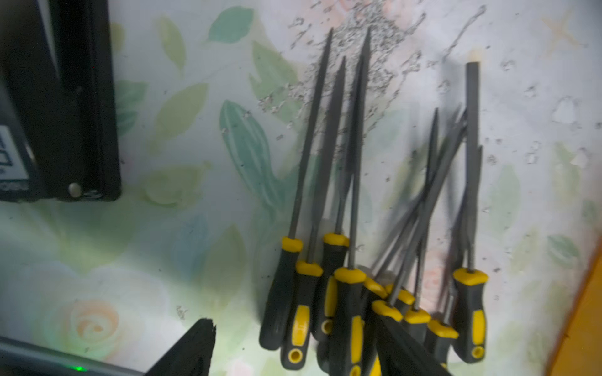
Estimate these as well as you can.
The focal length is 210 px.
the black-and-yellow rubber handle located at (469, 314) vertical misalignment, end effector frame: 33 millimeters down
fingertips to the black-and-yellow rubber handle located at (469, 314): 118 millimeters
